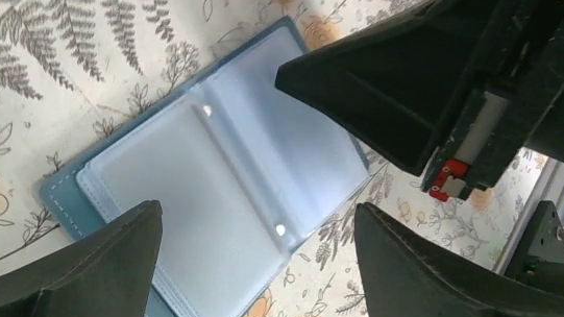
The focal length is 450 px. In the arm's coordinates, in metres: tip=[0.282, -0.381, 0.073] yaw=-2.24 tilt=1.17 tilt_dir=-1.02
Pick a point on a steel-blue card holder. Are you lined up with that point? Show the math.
Steel-blue card holder: at (248, 166)
Spot straight below the gripper: (176, 213)
Offset right in the picture ≈ 0.037 m
Offset up in the picture ≈ 0.024 m
Picture right, in the arm's axes = (cos(yaw), sin(yaw)) = (cos(-2.24), sin(-2.24)) = (-0.620, -0.784)
Picture up, in the arm's axes = (-sin(yaw), cos(yaw)) = (0.784, -0.620)
Move = offset right * picture right + offset up * picture up = 0.037 * (-0.620, -0.784) + 0.024 * (0.784, -0.620) = (-0.004, -0.044) m
New position = tip + move = (0.282, -0.381) + (-0.004, -0.044) = (0.278, -0.425) m
Length of the move = sqrt((-0.004)^2 + (-0.044)^2) = 0.044 m
Lined up (within 0.02 m)? 0.044 >= 0.02, so no
